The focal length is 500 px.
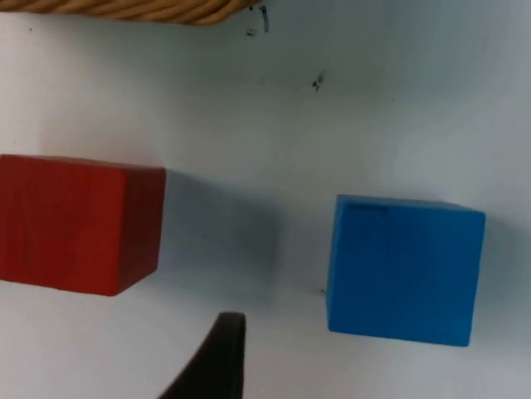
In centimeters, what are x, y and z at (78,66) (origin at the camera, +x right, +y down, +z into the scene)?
(-8.6, -6.8, 23.6)

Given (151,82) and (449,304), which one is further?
(151,82)

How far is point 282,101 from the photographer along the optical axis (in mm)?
227

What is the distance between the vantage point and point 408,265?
7.01 inches

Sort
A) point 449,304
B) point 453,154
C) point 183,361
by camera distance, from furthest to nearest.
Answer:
point 183,361
point 453,154
point 449,304

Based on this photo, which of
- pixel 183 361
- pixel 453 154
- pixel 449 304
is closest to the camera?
pixel 449 304

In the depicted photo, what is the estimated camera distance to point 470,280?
17.6 cm

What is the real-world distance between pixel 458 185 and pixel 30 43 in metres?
0.205

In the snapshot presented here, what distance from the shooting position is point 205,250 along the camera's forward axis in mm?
237

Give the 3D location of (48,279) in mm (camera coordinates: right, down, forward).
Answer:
(-81, 25, 192)

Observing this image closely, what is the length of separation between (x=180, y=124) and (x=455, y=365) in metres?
0.165

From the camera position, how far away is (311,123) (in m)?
0.226

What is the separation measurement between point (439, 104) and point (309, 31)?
0.212ft

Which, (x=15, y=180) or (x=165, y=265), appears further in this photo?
(x=165, y=265)

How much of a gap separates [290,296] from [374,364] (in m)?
0.049

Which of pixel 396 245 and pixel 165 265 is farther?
pixel 165 265

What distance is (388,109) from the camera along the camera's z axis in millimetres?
222

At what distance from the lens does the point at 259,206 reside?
0.232 m

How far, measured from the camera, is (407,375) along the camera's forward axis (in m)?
0.232

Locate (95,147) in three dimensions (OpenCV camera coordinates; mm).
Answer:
(-79, -31, 238)

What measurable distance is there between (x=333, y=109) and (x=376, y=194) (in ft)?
0.140

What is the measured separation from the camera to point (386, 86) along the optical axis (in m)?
0.221

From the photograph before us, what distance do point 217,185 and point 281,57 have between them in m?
0.064
